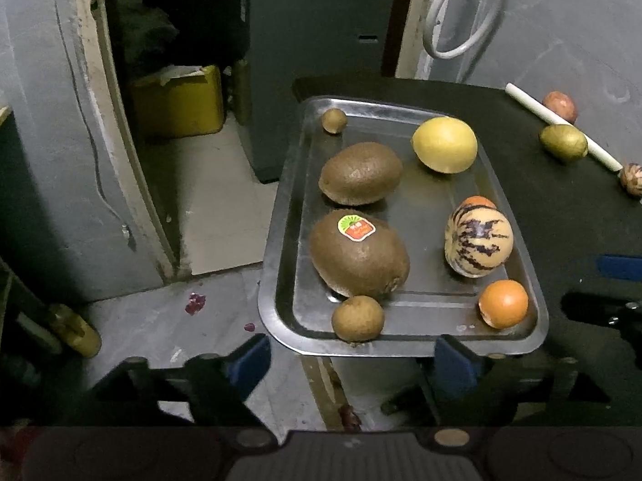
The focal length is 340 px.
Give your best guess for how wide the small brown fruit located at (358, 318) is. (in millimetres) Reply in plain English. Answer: From the image, the width of the small brown fruit located at (358, 318) is estimated at 30 millimetres.
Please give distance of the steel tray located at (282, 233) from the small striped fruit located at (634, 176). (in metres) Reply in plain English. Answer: Straight-line distance, the steel tray located at (282, 233) to the small striped fruit located at (634, 176): 0.507 metres.
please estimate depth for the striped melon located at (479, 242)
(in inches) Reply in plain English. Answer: The depth of the striped melon located at (479, 242) is 8.5 inches.
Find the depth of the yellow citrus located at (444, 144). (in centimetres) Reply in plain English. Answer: From the lens, the yellow citrus located at (444, 144) is about 28.8 centimetres away.
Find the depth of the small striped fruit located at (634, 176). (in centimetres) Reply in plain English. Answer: The camera sees the small striped fruit located at (634, 176) at a depth of 36.9 centimetres.
